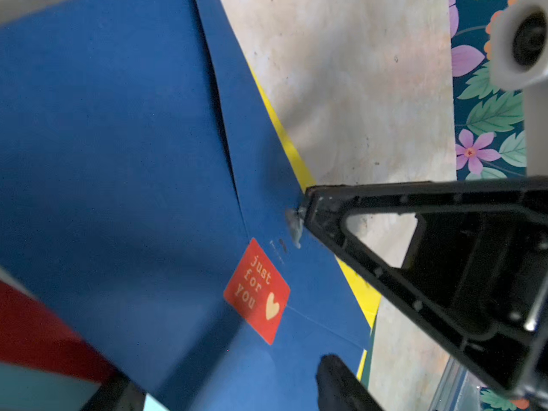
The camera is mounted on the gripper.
Shove the navy envelope near (81, 132) toward the red sticker near (257, 291): does it go right or left in this picture?
Right
Which side edge, right or left, could the navy envelope near (81, 132) reach with the shorter sideways trip?
Left
With focus locked on the red sticker near (257, 291), does the navy envelope near (81, 132) sit in front of the focus or behind the focus?
In front of the focus
